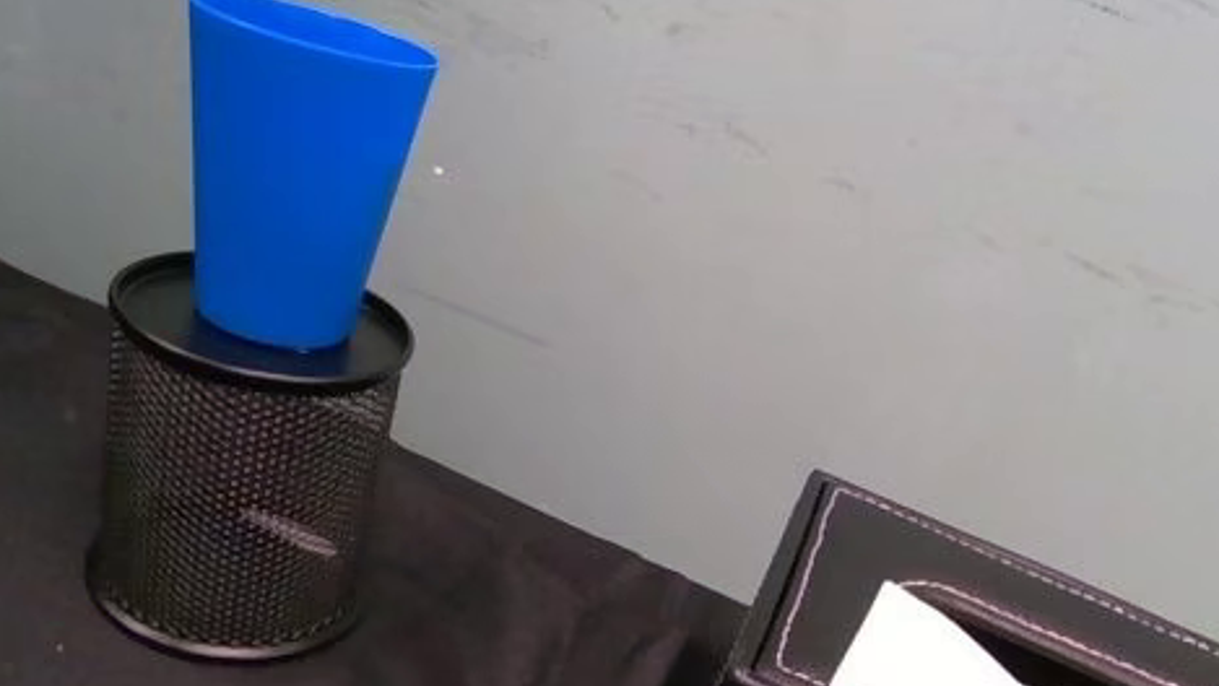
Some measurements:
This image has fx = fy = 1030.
1. How much is the width of the blue cup at (307,100)?
Roughly 0.051 m
